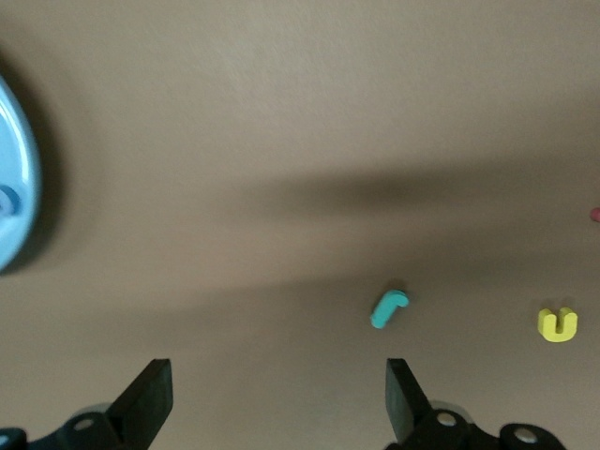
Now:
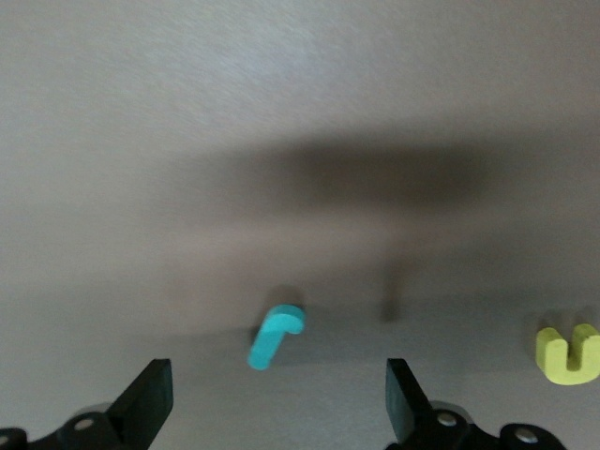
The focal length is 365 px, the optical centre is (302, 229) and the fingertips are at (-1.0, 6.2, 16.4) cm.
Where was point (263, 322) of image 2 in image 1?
[382, 298]
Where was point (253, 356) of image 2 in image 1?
[376, 319]
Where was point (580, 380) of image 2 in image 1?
[564, 338]
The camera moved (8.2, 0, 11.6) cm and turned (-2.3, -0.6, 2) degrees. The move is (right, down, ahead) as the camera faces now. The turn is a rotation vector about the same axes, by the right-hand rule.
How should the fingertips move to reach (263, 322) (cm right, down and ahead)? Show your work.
Same point in image 1: (382, 298)
Lens distortion: small
With the camera's turn undone = (382, 298) rotated by (2.3, 0.6, -2) degrees = (388, 280)
Disparity in x = 388 - 263 = 125 px
Pixels from centre = 388 - 302 = 86 px
Depth = (focal length × move right - pixels from centre × move ahead) / disparity = (365 × 8.2 - 86 × 11.6) / 125 = (2993 - 997.6) / 125 = 1995.4 / 125 = 16.0 cm
Right of the camera = (x - centre x) × depth / focal length = (263 - 302) × 16.0 / 365 = -1.7 cm
Down from the camera = (y - centre y) × depth / focal length = (322 - 229) × 16.0 / 365 = 4.1 cm
Offset = (right, down, depth) - fingertips = (-1.7, 4.1, 16.0) - (-1.0, 6.2, 16.4) = (-0.7, -2.1, -0.4) cm
If I closed now, would that point be between the fingertips? no
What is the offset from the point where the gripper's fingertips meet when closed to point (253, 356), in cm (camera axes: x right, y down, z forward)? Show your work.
Same point in image 1: (376, 319)
Lens distortion: small
With the camera's turn undone = (376, 319) rotated by (2.3, 0.6, -2) degrees = (382, 301)
Disparity in x = 382 - 253 = 129 px
Pixels from centre = 382 - 302 = 80 px
Depth = (focal length × move right - pixels from centre × move ahead) / disparity = (365 × 8.2 - 80 × 11.6) / 129 = (2993 - 928) / 129 = 2065 / 129 = 16.0 cm
Right of the camera = (x - centre x) × depth / focal length = (253 - 302) × 16.0 / 365 = -2.1 cm
Down from the camera = (y - centre y) × depth / focal length = (356 - 229) × 16.0 / 365 = 5.6 cm
Offset = (right, down, depth) - fingertips = (-2.1, 5.6, 16.0) - (-1.0, 6.2, 16.4) = (-1.1, -0.6, -0.4) cm
If I closed now, would that point be between the fingertips? yes
